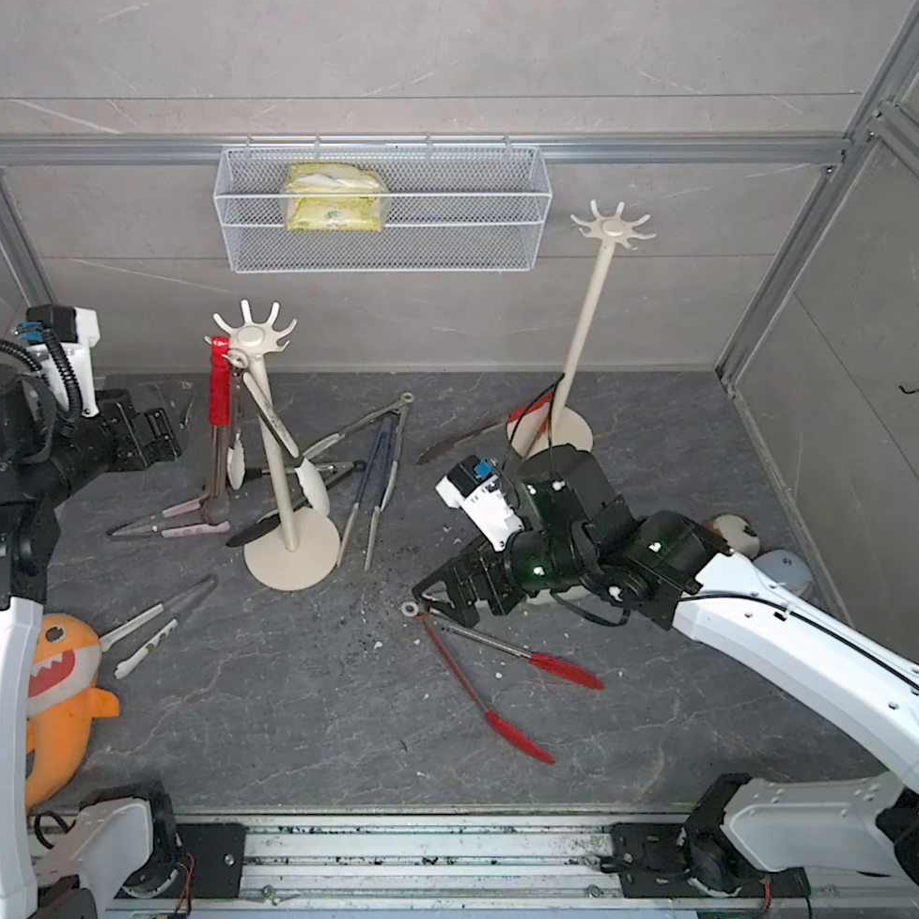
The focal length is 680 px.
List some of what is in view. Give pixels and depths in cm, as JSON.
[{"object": "red tipped steel tongs", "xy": [562, 669], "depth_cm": 90.9}, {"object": "blue handled cream tongs", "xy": [390, 444], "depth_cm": 111.9}, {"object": "steel tongs with ring", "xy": [405, 398], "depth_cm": 117.6}, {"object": "white wire mesh basket", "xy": [485, 213], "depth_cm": 90.6}, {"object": "slim white tipped tongs", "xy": [108, 639], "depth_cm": 90.6}]
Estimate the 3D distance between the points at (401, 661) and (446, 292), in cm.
58.4
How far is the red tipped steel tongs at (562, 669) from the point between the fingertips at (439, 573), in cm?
29.2
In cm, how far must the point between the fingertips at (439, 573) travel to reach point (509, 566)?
11.2
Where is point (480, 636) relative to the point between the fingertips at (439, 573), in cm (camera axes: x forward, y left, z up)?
16.2, -7.2, -11.7
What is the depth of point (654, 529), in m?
0.56
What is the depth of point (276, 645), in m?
0.92
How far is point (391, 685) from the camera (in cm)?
88.1
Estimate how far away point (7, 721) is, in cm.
40.8
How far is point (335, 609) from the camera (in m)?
0.95
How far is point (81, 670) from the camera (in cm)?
82.1
